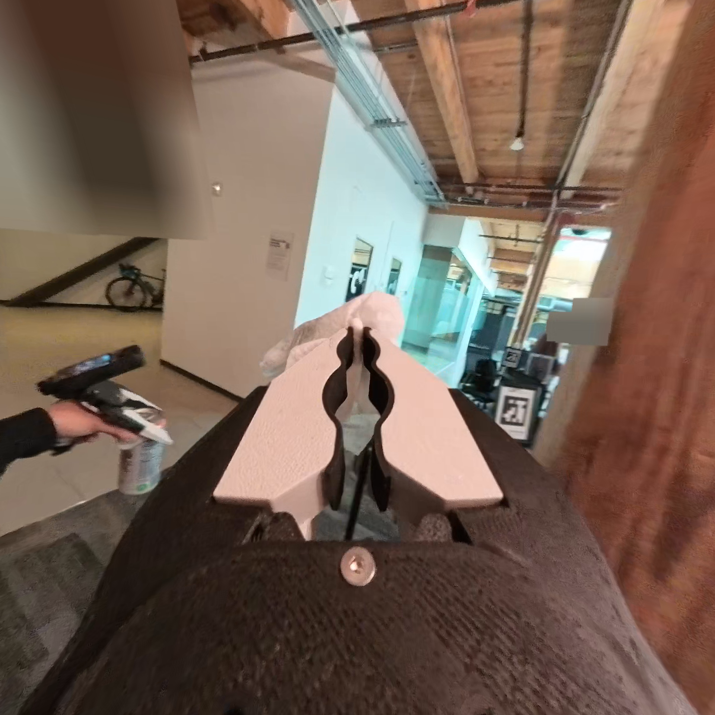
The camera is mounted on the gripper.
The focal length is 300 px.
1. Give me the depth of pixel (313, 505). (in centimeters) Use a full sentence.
From where the picture was taken, pixel (313, 505) is about 7.2 cm away.
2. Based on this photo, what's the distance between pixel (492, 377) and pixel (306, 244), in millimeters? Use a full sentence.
The real-world distance between pixel (492, 377) and pixel (306, 244) is approximately 2840 mm.
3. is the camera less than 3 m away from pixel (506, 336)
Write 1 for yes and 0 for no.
0
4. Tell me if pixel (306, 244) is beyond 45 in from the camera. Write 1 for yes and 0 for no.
1
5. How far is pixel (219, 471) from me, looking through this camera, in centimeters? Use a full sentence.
In this image, the depth of pixel (219, 471) is roughly 6.9 cm.
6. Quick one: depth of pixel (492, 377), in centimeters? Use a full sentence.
Along the camera's viewing axis, pixel (492, 377) is 391.0 cm out.
